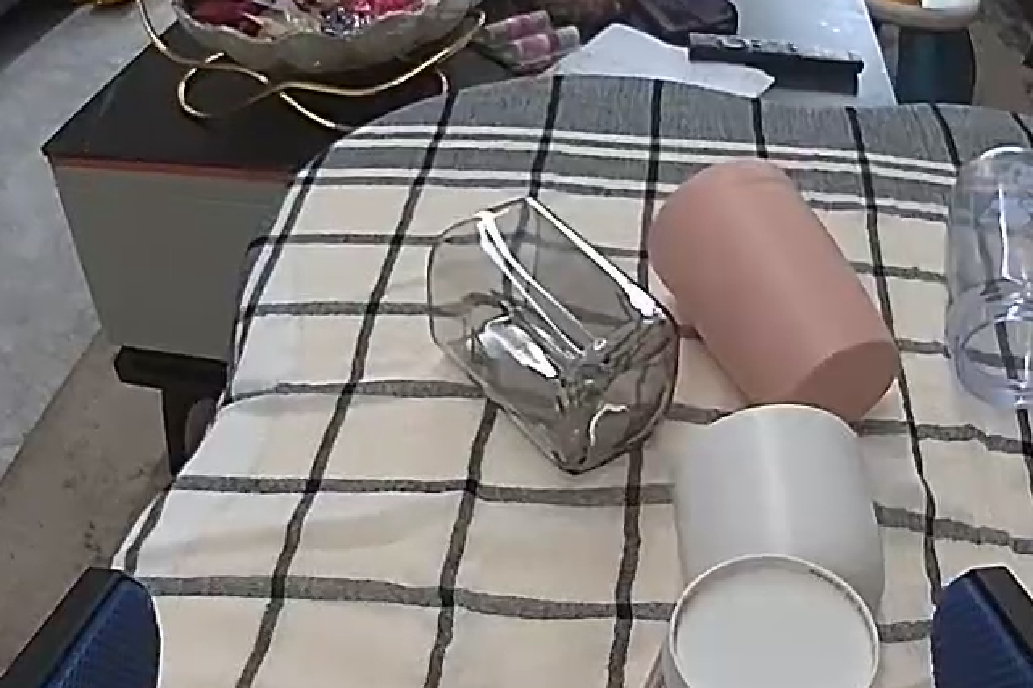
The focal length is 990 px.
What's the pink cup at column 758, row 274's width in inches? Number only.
2.6
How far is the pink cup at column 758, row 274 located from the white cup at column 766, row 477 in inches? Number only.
4.2
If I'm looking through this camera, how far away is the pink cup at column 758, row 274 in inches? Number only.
15.2
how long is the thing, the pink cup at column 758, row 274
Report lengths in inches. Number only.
4.7
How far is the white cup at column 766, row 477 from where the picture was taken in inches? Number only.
12.0
